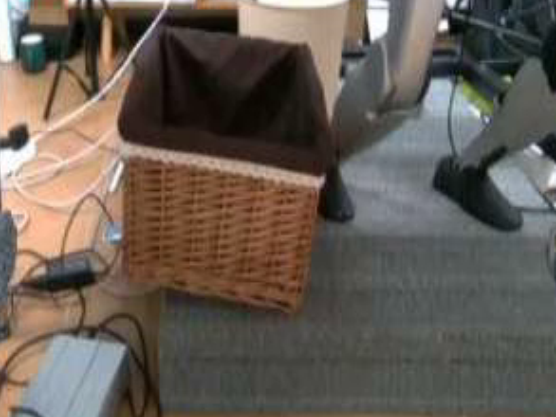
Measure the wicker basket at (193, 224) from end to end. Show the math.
Real span ≈ 28.6 cm
Endpoints: (124, 213), (310, 243)
Apparent span = √((310 - 124)² + (243 - 213)²) = 188 px
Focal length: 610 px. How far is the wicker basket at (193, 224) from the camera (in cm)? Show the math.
Distance = focal length · real span / apparent span = 610 · 28.6 / 188 = 92.8 cm
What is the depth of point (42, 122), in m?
1.894
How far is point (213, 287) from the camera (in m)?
0.974
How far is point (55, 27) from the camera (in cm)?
230.1
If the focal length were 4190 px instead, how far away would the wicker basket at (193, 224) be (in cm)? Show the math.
Distance = focal length · real span / apparent span = 4190 · 28.6 / 188 = 637.4 cm
